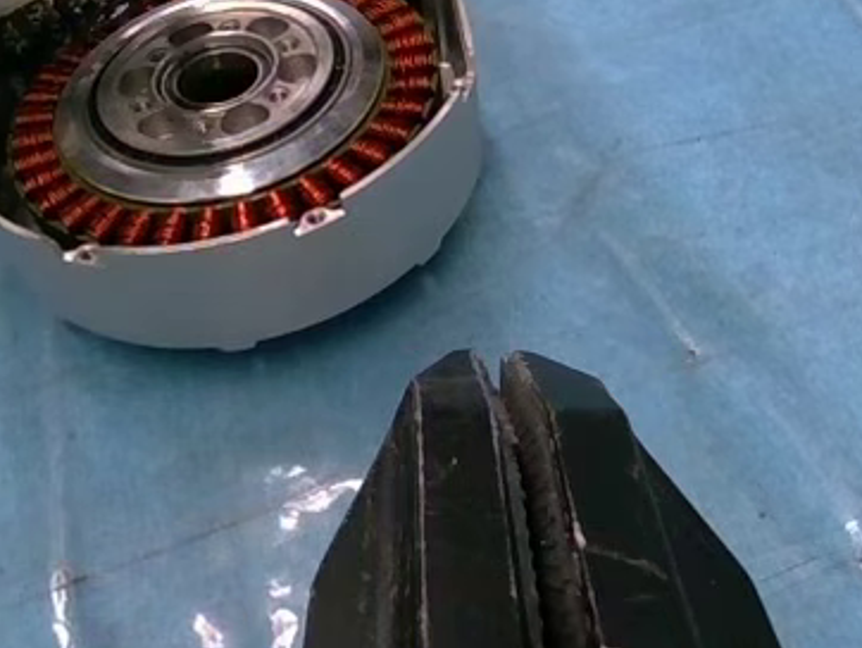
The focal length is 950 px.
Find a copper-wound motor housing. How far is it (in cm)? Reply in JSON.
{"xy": [175, 270], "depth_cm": 14.5}
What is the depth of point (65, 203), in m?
0.157
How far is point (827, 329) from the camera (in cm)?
16.1
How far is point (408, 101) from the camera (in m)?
0.164
